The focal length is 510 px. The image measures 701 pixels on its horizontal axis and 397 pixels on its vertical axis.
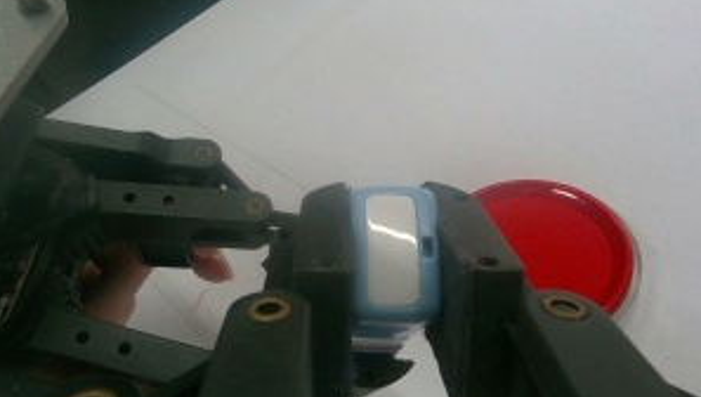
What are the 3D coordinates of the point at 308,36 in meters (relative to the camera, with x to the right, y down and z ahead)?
(-0.033, -0.126, 0.400)

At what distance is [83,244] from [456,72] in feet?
0.800

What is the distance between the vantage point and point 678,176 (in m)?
0.224

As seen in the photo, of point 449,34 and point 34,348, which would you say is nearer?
point 34,348

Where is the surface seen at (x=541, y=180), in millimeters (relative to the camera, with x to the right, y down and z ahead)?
(82, -8, 222)

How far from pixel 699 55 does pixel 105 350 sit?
302 millimetres

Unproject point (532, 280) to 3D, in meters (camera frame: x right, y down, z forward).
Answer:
(0.069, 0.031, 0.197)

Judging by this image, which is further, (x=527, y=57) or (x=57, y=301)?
(x=527, y=57)

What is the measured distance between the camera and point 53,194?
4.92 inches

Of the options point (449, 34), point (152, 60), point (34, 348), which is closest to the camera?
point (34, 348)

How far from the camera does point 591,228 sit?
20.3 cm

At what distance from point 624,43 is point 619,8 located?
38 millimetres

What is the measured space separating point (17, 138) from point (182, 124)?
27.0cm

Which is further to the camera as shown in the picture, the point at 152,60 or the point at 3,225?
the point at 152,60

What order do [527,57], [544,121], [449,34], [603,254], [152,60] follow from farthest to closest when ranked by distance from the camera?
[152,60]
[449,34]
[527,57]
[544,121]
[603,254]

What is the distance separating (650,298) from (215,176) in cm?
16.2

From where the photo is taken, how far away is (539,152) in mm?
255

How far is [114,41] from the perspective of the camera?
104.6cm

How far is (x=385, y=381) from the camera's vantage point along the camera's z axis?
0.419ft

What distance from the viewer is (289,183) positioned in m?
0.292

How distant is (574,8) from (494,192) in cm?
17.4

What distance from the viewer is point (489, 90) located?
11.67 inches

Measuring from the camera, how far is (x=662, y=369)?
0.174 meters
